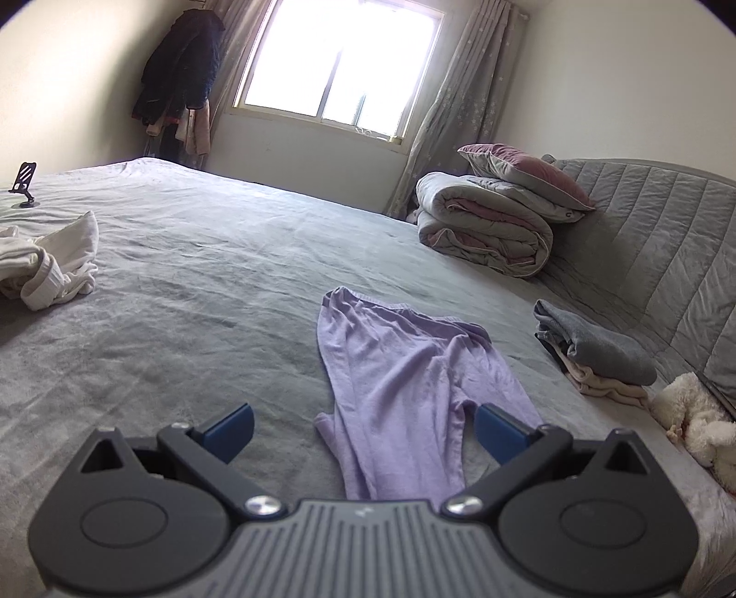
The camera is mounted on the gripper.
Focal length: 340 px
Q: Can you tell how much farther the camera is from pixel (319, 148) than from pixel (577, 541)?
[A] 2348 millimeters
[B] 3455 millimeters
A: A
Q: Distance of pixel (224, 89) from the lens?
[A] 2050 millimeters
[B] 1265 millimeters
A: A
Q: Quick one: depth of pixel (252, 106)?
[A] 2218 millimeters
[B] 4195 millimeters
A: A
